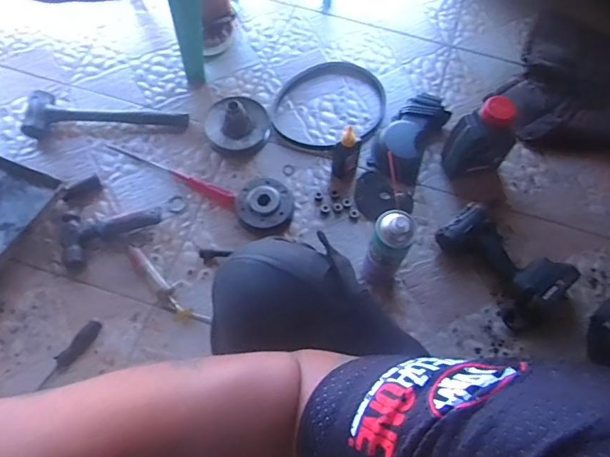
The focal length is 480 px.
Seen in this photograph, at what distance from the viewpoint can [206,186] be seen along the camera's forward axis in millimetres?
977

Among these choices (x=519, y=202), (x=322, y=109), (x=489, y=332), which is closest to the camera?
(x=489, y=332)

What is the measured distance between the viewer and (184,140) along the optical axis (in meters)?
1.050

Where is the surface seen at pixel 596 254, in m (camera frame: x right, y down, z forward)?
(0.579, 0.051, 0.923)

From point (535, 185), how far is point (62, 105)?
103.8 centimetres

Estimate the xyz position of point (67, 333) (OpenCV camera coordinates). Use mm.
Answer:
(-419, 185, 872)

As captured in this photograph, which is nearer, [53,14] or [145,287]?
[145,287]

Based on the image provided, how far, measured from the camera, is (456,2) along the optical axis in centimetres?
124.1

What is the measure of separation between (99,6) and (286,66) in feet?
1.613

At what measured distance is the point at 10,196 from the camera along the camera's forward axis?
3.182ft

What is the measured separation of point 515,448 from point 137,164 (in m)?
0.960

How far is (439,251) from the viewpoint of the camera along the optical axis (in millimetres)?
927

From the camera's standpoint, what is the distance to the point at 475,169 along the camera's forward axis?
966 millimetres

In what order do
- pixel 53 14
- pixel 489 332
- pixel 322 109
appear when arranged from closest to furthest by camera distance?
1. pixel 489 332
2. pixel 322 109
3. pixel 53 14

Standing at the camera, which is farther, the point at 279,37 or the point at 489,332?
the point at 279,37

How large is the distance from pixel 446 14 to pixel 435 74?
20.4 centimetres

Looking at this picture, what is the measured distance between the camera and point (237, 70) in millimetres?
1131

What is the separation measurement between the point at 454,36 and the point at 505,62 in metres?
0.151

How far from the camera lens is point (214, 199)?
0.966 metres

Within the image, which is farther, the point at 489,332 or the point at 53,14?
the point at 53,14

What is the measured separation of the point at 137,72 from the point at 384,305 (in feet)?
2.512

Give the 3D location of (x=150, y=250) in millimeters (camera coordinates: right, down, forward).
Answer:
(-293, 41, 929)

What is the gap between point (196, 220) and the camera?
3.160 feet
